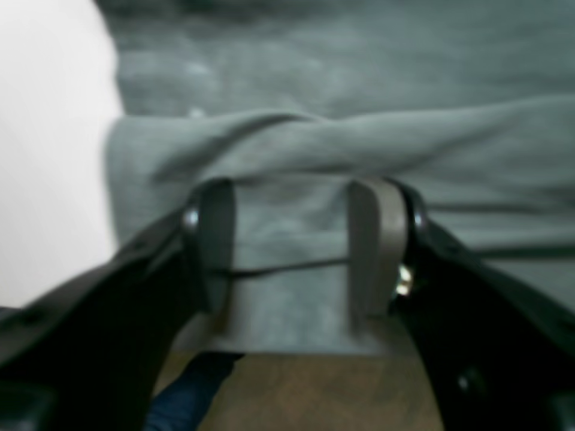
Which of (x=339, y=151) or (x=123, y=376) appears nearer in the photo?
(x=123, y=376)

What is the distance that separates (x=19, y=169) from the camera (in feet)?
0.512

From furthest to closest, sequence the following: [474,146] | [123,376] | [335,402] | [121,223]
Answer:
[335,402], [121,223], [474,146], [123,376]

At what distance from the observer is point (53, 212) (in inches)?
6.08

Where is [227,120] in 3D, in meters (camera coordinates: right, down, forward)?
(-0.021, -0.034, 0.116)

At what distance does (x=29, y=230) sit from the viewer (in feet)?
0.523

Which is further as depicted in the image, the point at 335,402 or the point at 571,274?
the point at 335,402

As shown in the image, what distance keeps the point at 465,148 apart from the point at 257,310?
3.70 inches

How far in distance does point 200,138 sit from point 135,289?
0.063 meters

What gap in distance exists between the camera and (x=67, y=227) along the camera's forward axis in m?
0.153

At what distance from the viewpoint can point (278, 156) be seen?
0.110 meters

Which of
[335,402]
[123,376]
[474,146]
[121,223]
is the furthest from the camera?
[335,402]

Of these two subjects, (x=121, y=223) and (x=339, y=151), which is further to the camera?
(x=121, y=223)

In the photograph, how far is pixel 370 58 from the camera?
0.113 meters

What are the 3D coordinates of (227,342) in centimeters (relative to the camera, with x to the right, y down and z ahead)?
(-2.5, 5.3, 13.6)

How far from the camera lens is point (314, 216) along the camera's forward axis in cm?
11.6

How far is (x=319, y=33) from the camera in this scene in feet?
0.387

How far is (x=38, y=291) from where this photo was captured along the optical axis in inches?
6.43

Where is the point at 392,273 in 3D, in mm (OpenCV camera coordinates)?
(27, 15, 83)

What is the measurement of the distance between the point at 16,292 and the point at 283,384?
904 mm

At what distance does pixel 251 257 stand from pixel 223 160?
0.120 feet

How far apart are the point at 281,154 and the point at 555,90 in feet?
0.306

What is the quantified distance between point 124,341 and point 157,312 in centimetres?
1.0
